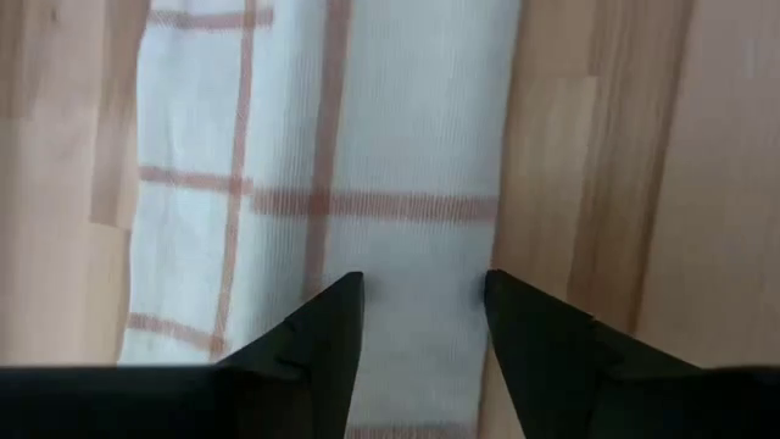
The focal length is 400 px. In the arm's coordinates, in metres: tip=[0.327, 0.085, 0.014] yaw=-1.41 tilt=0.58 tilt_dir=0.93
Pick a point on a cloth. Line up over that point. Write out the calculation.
Cloth: at (323, 103)
Where the gripper would land: (448, 286)
Offset right in the picture ≈ -0.040 m
Offset up in the picture ≈ 0.061 m
Picture right, in the arm's axes = (cos(yaw), sin(yaw)) = (cos(-1.41), sin(-1.41)) = (0.160, -0.987)
Picture up, in the arm's axes = (-sin(yaw), cos(yaw)) = (0.987, 0.160)
Move = offset right * picture right + offset up * picture up = -0.040 * (0.160, -0.987) + 0.061 * (0.987, 0.160) = (0.054, 0.049) m
Target = tip + move = (0.327, 0.085) + (0.054, 0.049) = (0.381, 0.134) m
Distance to move = sqrt(0.054^2 + 0.049^2) = 0.073 m
Lined up already (within 0.02 m)? 0.073 >= 0.02, so no
